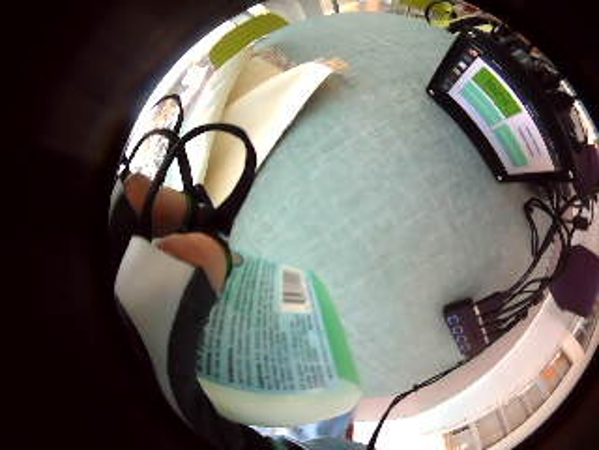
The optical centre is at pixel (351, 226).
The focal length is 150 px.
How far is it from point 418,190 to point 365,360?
0.248m

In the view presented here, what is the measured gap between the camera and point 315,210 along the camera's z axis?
143 millimetres

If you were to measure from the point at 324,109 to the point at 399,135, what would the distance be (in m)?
0.079

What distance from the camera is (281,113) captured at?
0.120m

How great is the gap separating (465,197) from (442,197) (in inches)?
1.10

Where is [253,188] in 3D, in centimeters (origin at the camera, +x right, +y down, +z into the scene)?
(-11.0, -4.3, 14.7)

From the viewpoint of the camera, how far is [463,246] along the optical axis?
13.4 centimetres

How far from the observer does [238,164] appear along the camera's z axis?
13.4 cm

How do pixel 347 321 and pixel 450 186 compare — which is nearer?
pixel 450 186

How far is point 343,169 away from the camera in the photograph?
0.134 meters

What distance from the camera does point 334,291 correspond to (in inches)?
6.18

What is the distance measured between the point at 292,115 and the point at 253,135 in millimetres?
52

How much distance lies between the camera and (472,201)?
4.91 inches

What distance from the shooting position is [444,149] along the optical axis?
0.118m

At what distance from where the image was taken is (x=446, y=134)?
115mm

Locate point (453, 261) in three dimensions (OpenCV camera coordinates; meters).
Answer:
(0.110, 0.037, 0.138)

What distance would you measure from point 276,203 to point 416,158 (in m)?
0.145

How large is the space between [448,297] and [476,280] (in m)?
0.042

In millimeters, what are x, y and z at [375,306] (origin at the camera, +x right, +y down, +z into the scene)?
(27, 89, 156)
